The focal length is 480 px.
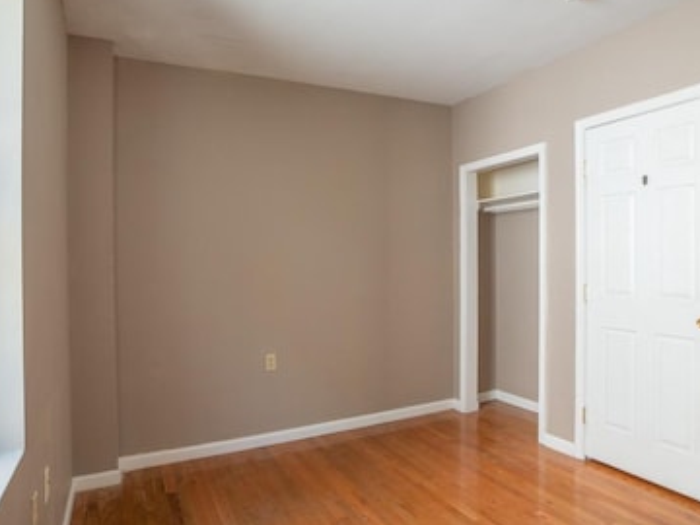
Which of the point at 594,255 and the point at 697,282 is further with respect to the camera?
the point at 594,255

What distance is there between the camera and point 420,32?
281 cm

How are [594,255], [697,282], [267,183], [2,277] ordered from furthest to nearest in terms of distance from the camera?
[267,183] → [594,255] → [697,282] → [2,277]

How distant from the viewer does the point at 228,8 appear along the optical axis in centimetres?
254

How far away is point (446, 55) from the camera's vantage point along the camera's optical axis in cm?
313

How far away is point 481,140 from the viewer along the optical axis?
385 cm

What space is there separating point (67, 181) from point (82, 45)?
32.7 inches

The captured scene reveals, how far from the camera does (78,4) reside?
2.51m

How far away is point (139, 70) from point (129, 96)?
0.60 feet

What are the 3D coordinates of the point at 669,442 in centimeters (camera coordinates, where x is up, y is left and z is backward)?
(-98, -175, -258)

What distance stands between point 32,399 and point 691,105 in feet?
10.5

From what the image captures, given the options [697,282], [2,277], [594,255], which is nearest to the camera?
[2,277]

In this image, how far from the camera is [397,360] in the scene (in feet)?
13.0

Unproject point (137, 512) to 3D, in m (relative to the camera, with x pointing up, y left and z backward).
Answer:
(-1.30, 1.10, -2.58)

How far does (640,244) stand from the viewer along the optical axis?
271 centimetres

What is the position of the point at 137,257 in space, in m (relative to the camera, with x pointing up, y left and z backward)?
(0.03, 1.36, -3.15)

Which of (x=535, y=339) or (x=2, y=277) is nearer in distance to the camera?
(x=2, y=277)

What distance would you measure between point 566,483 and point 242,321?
2.28 meters

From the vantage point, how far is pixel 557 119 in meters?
3.17

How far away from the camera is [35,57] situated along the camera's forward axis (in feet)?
5.79

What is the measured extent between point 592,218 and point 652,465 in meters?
1.46

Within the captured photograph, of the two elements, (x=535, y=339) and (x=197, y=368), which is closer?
(x=197, y=368)

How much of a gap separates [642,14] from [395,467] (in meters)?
2.99
